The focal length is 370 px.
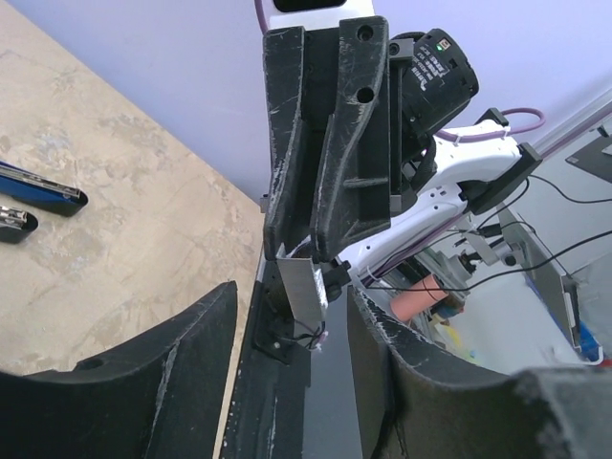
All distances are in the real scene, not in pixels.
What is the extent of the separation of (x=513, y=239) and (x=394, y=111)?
809 mm

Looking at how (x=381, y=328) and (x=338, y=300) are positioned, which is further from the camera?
(x=338, y=300)

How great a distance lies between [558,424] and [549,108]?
2.758ft

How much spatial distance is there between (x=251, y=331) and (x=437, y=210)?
0.311 meters

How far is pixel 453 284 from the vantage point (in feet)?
4.789

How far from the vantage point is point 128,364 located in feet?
0.237

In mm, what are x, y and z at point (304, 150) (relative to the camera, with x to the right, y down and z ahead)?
(-3, -37, 168)

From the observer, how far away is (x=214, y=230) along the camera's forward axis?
624mm

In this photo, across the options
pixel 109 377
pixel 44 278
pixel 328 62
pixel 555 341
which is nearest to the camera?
pixel 109 377

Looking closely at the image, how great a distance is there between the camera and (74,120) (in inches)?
21.07

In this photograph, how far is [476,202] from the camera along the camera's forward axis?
0.508 m

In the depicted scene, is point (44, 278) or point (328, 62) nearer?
point (328, 62)

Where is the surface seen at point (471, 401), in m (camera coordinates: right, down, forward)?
(0.018, 0.019, 0.042)

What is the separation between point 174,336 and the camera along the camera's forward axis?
91 millimetres

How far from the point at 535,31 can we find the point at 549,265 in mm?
423

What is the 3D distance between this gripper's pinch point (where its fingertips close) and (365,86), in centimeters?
9.6

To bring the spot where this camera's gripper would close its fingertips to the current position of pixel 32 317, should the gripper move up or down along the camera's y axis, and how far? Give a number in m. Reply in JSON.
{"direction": "down", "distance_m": 0.055}

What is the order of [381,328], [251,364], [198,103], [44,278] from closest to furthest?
[381,328] < [44,278] < [251,364] < [198,103]

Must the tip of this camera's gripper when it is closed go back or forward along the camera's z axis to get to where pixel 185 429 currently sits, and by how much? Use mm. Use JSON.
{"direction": "back", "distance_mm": 63}

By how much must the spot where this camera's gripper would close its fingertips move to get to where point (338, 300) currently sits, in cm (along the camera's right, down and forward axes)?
(6.2, 11.8, 62.9)

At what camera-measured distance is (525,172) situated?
1.498 ft

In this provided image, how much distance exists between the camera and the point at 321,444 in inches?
19.57

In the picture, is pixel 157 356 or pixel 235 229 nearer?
pixel 157 356

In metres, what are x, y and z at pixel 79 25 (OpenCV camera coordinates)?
(-0.397, -0.354, 0.630)

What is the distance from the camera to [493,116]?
0.466 meters

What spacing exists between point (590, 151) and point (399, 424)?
3.065ft

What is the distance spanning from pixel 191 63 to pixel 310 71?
0.569 m
